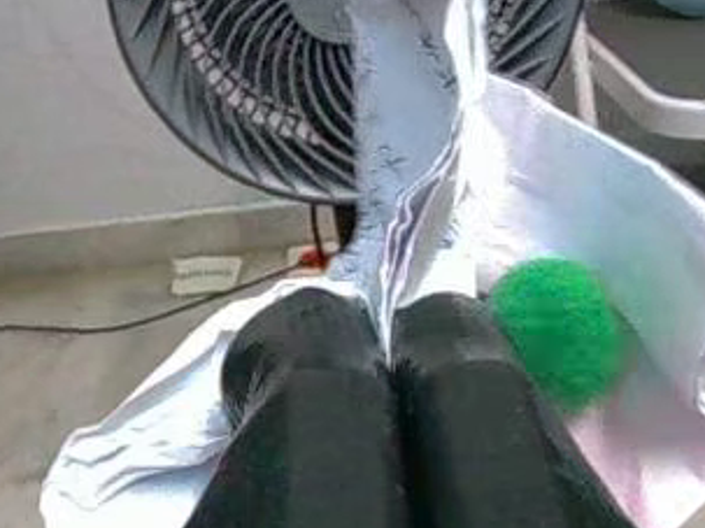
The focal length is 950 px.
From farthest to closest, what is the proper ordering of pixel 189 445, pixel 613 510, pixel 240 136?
1. pixel 240 136
2. pixel 189 445
3. pixel 613 510

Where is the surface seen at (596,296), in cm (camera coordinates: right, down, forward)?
(3.0, 0.4, 11.7)

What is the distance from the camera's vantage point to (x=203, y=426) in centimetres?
11.4

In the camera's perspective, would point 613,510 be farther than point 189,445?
No

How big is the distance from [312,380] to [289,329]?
13 millimetres

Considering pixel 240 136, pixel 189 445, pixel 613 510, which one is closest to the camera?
pixel 613 510

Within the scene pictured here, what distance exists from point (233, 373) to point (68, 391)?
1.249 m

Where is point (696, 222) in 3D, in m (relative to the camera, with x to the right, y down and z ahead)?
(0.039, -0.005, 0.109)

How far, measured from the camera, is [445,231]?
11.7 centimetres

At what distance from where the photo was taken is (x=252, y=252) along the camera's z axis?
58.62 inches

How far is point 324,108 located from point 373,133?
42.2 cm

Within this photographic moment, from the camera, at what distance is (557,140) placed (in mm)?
122

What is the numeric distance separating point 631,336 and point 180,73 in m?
0.455

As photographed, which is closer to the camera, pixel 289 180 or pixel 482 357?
pixel 482 357

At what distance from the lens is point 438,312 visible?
10.1 cm

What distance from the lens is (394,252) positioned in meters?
0.111

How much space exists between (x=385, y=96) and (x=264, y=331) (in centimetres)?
4.9

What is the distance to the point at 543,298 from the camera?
0.381 ft

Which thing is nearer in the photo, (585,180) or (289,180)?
(585,180)

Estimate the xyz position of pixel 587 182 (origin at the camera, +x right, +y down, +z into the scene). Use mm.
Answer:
(29, -10, 121)

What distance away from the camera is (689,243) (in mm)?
111

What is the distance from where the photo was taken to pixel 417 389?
0.081 m

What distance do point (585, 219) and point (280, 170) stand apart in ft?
1.445
